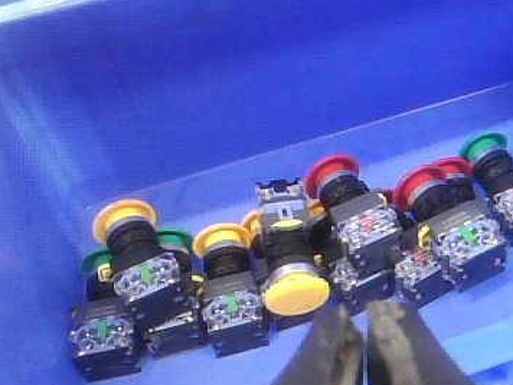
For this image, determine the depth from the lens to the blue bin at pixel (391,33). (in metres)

The camera is 0.508 metres from the blue bin at pixel (391,33).

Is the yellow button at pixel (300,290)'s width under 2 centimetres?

No

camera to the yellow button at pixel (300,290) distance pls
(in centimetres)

I'd estimate 39.8 centimetres.

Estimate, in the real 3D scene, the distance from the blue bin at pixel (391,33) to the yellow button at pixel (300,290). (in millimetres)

About 209 millimetres, straight-line.

